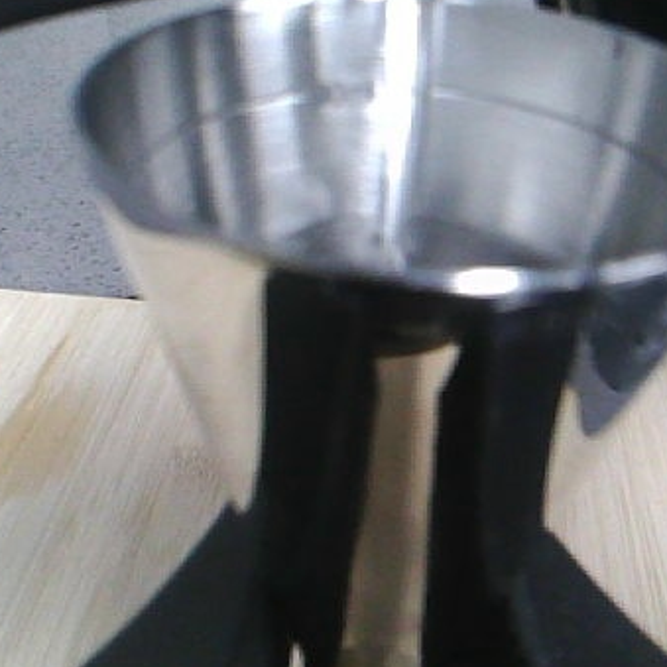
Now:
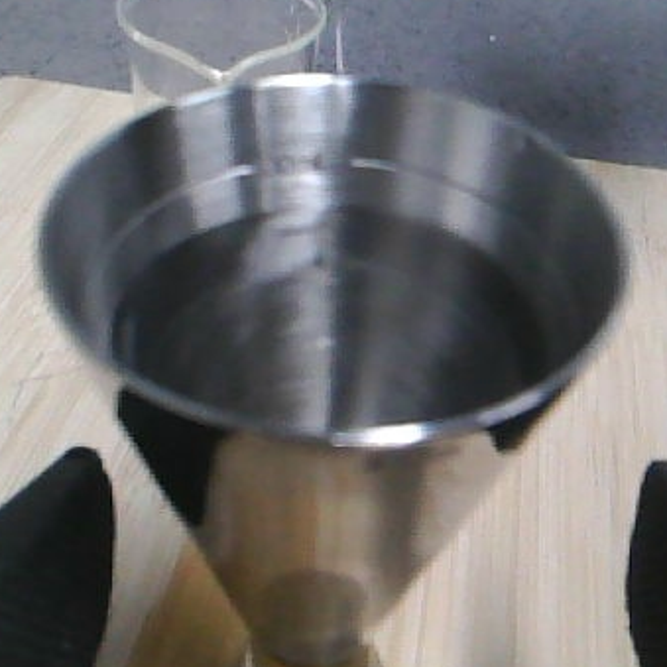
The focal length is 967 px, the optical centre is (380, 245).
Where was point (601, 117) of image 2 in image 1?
hidden
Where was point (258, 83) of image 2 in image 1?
moved
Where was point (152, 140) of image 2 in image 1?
moved
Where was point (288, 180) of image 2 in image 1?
moved
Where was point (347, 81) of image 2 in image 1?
moved
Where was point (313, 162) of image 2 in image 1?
moved
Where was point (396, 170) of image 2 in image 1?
moved
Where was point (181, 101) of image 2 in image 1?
moved
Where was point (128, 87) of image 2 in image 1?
[12, 276]
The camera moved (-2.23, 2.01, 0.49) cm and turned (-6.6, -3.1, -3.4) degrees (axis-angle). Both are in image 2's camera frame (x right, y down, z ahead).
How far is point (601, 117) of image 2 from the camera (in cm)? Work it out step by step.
In image 1: hidden, so can't triangulate
Depth by eye ≈ 36.7 cm
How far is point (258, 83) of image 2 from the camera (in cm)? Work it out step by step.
In image 1: it moved, so can't triangulate
Depth by eye ≈ 9.7 cm
